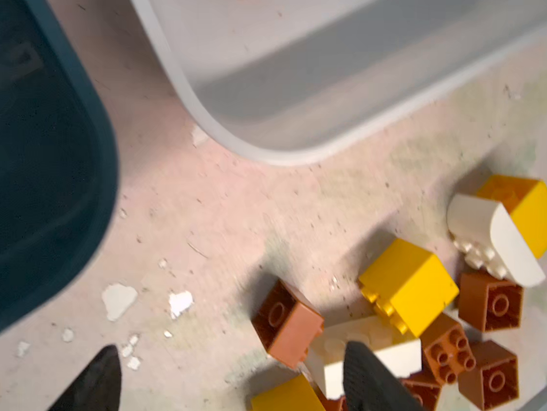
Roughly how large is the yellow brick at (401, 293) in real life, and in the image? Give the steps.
Real size ≈ 4.7 cm
Edge pixels: (380, 315), (437, 258)
Apparent size = sqrt((437 - 380)^2 + (315 - 258)^2) = 81 px
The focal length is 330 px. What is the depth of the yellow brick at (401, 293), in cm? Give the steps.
Depth = focal length * real size / apparent size = 330 * 4.7 / 81 = 19.1 cm
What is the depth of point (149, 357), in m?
0.197
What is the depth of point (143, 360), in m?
0.197
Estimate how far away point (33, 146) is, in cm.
16.8
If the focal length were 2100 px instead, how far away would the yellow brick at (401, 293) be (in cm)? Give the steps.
Depth = focal length * real size / apparent size = 2100 * 4.7 / 81 = 121.9 cm
